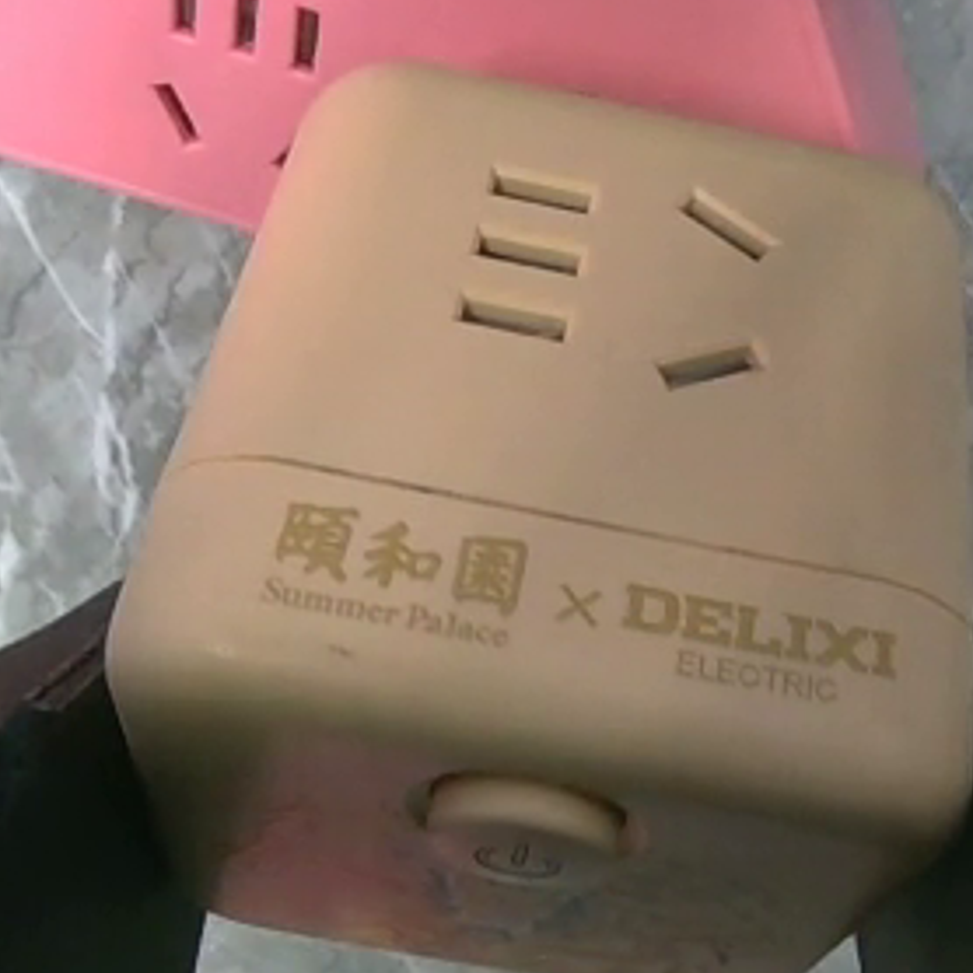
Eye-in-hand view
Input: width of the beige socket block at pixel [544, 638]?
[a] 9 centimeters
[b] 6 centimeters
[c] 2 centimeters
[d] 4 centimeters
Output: [b]
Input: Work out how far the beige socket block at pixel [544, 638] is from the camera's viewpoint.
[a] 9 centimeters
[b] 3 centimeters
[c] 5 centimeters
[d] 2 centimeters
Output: [a]
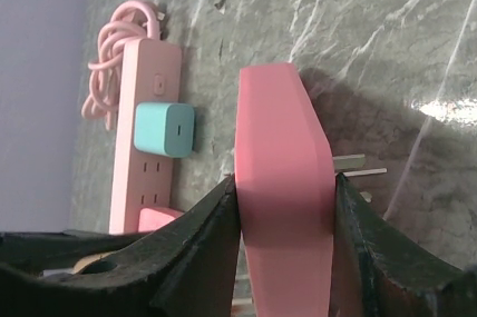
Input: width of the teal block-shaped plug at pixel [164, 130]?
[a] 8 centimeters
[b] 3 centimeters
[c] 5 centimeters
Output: [c]
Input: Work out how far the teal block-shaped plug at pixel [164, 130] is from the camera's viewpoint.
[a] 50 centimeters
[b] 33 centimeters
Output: [b]
